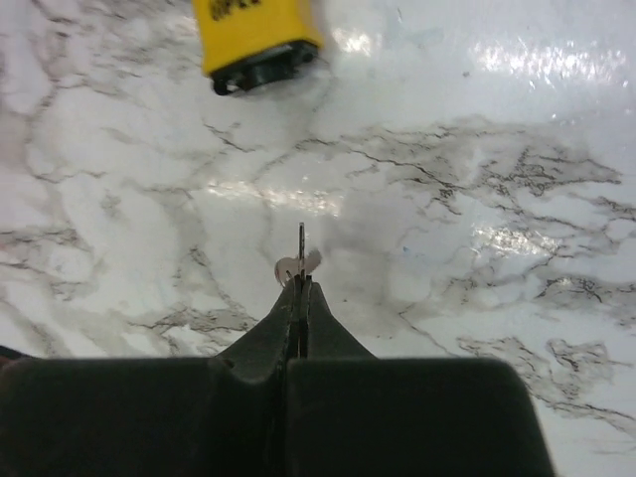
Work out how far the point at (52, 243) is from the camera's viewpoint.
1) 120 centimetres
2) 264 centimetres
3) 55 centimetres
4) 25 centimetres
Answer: 4)
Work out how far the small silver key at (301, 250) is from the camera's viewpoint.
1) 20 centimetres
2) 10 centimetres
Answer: 1)
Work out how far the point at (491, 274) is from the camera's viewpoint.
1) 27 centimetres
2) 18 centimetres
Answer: 2)
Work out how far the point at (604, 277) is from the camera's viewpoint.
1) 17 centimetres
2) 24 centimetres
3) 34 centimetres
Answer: 1)
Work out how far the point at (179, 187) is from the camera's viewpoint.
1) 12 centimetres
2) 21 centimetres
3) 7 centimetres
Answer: 2)
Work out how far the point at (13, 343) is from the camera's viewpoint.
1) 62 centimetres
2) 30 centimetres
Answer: 2)
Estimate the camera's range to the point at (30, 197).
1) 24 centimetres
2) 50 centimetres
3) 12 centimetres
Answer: 1)
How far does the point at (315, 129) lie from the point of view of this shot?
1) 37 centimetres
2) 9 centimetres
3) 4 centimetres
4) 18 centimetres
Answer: 4)
